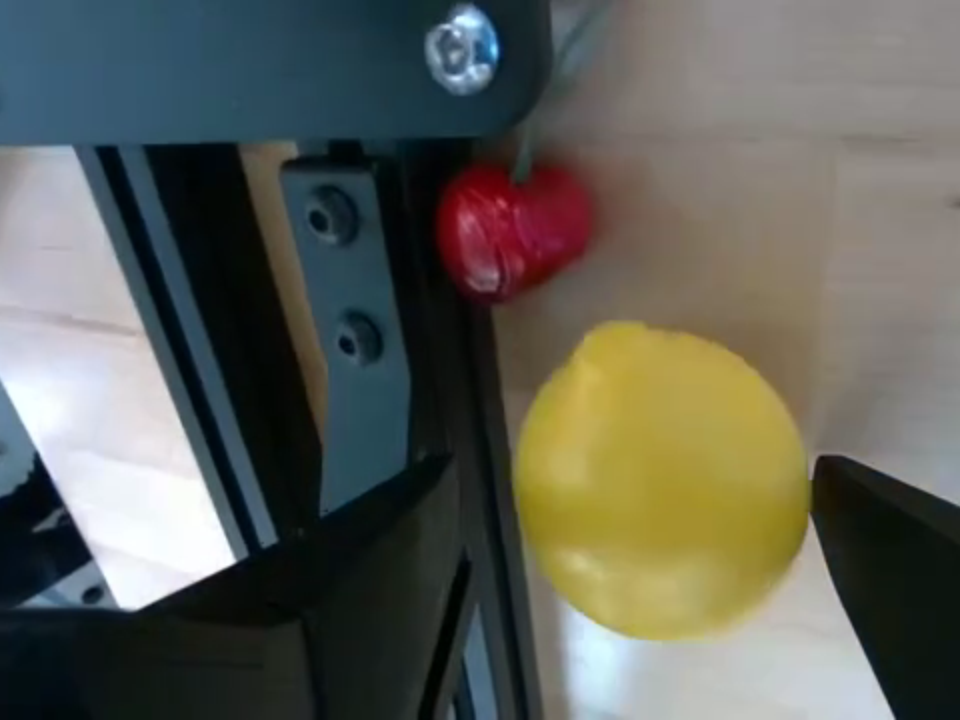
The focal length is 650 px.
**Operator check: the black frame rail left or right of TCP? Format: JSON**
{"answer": "left"}

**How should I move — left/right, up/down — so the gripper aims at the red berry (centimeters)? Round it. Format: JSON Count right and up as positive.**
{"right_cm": -2, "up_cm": 4}

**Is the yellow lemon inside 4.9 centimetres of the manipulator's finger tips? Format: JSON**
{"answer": true}

